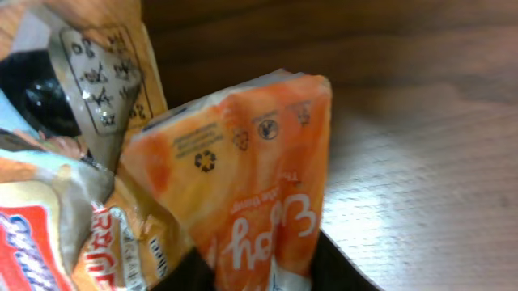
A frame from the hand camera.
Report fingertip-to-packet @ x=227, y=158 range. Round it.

4 cm in a straight line.

